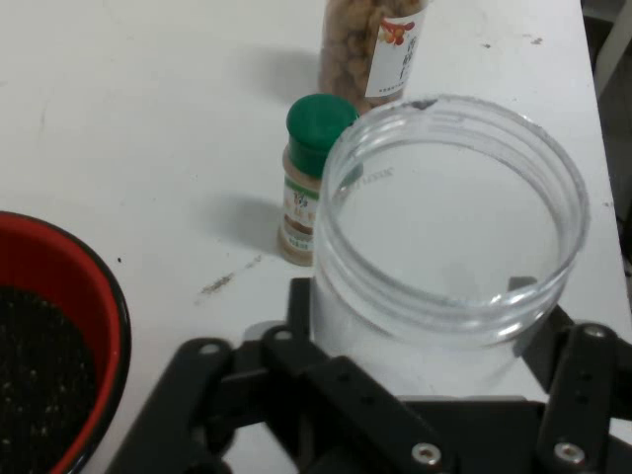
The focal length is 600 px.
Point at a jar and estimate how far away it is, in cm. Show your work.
Pixel: (369, 35)
Endpoints: (322, 50), (411, 58)
Apparent size = sqrt((411 - 322)^2 + (58 - 50)^2) = 89 px
Real size ≈ 5.9 cm
Depth = focal length * real size / apparent size = 600 * 5.9 / 89 = 39.8 cm
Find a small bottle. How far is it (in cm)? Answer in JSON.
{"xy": [319, 118], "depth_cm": 27.9}
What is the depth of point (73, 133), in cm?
39.8
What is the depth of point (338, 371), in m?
0.117
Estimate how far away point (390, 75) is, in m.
0.386
